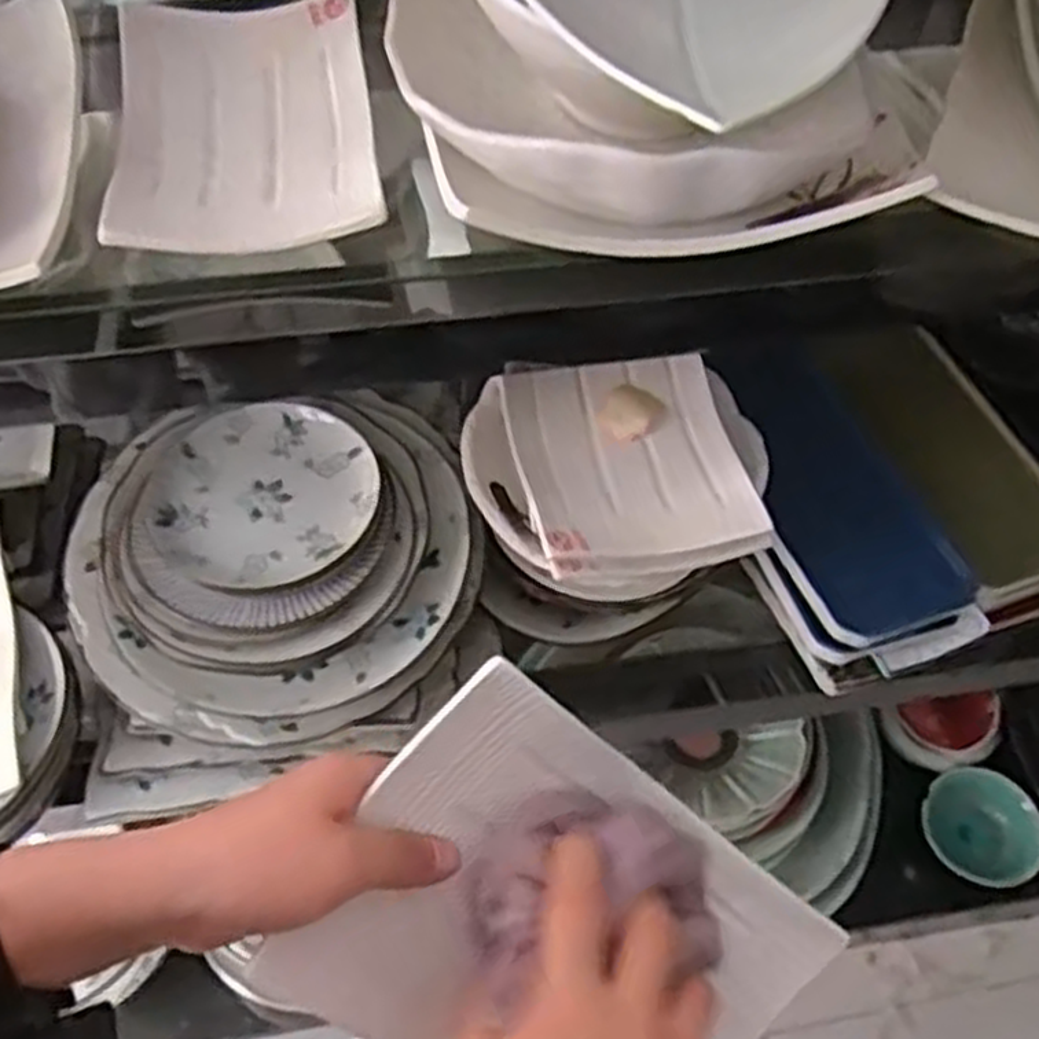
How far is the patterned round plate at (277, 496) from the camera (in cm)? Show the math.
Edge pixels: (143, 499), (379, 499)
Actual span ≈ 15.6 cm
Apparent span = 379 - 143 = 236 px
Focal length ≈ 1060 px
Depth = focal length * actual span / apparent span = 1060 * 15.6 / 236 = 70.1 cm
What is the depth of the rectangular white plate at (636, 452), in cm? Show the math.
Edge pixels: (520, 483), (739, 456)
Actual span ≈ 14.5 cm
Apparent span = sqrt((739 - 520)^2 + (483 - 456)^2) = 221 px
Depth = focal length * actual span / apparent span = 1060 * 14.5 / 221 = 69.5 cm
